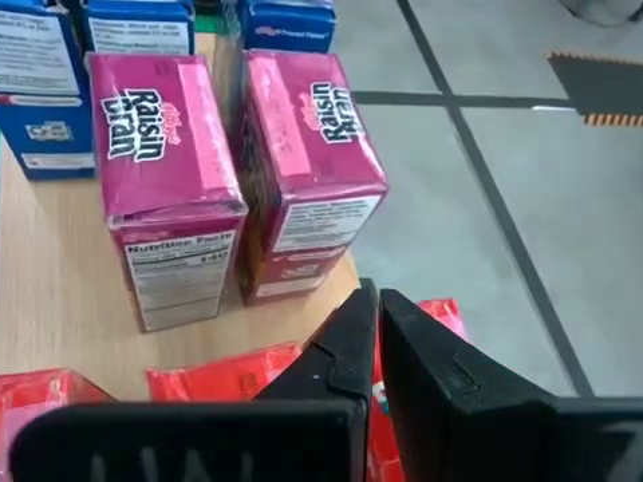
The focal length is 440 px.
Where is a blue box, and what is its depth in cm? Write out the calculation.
Pixel: (141, 27)
Opposite edges: (86, 27), (193, 27)
Size in pixels = 193 − 86 = 107 px
Physical size ≈ 4.0 cm
Depth = focal length × physical size ÷ size in pixels = 440 × 4.0 ÷ 107 = 16.4 cm
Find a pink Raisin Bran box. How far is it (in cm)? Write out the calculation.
Pixel: (172, 194)
Opposite edges: (104, 197), (231, 166)
Size in pixels = √((231 − 104)² + (197 − 166)²) = 131 px
Physical size ≈ 4.0 cm
Depth = focal length × physical size ÷ size in pixels = 440 × 4.0 ÷ 131 = 13.4 cm
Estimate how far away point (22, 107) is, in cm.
19.5
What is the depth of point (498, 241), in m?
1.623
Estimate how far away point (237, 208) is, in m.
0.143
